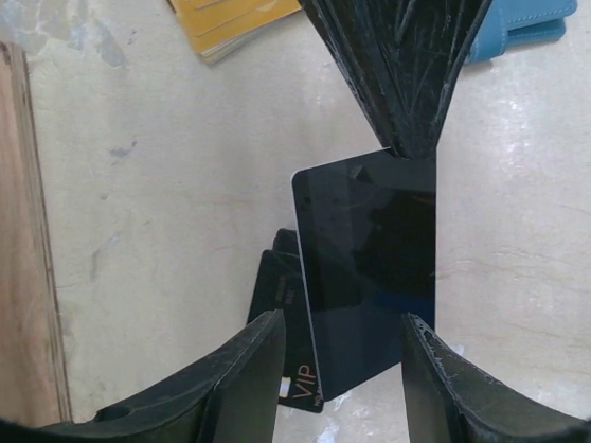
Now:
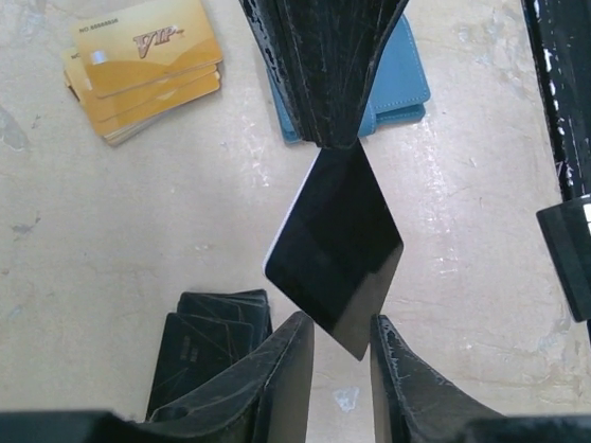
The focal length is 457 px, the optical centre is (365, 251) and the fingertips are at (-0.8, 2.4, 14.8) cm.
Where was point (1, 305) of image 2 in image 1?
[101, 231]
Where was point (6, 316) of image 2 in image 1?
[106, 242]
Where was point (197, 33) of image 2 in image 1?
out of view
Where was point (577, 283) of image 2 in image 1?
out of view
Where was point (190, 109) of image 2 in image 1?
[292, 23]
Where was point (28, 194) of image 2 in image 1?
[124, 116]
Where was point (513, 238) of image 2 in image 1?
out of view
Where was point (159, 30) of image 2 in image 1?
out of view
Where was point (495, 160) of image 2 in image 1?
out of view
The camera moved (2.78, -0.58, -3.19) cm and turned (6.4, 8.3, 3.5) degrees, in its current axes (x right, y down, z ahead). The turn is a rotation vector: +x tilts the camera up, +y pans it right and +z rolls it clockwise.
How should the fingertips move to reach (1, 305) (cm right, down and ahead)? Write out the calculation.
Same point in image 1: (101, 231)
Lens distortion: small
Corrected for the turn = (101, 231) rotated by (-6.4, -8.3, -3.5) degrees = (4, 303)
Parallax in x = 4 - 1 = 3 px, too small to triangulate
Depth by eye ≈ 27.9 cm
Right of the camera ≈ -22.6 cm
Down from the camera ≈ 3.3 cm
Offset = (right, down, depth) - fingertips = (-22.6, 3.3, 27.9) - (-0.8, 2.4, 14.8) = (-21.8, 0.9, 13.1) cm
Between the fingers? no
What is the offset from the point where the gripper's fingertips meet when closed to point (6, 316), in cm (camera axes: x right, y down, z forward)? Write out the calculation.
Same point in image 1: (106, 242)
Lens distortion: small
Corrected for the turn = (106, 242) rotated by (-6.4, -8.3, -3.5) degrees = (9, 315)
Parallax in x = 9 - 6 = 3 px, too small to triangulate
Depth by eye ≈ 27.8 cm
Right of the camera ≈ -22.1 cm
Down from the camera ≈ 4.0 cm
Offset = (right, down, depth) - fingertips = (-22.1, 4.0, 27.8) - (-0.8, 2.4, 14.8) = (-21.3, 1.6, 13.0) cm
Between the fingers? no
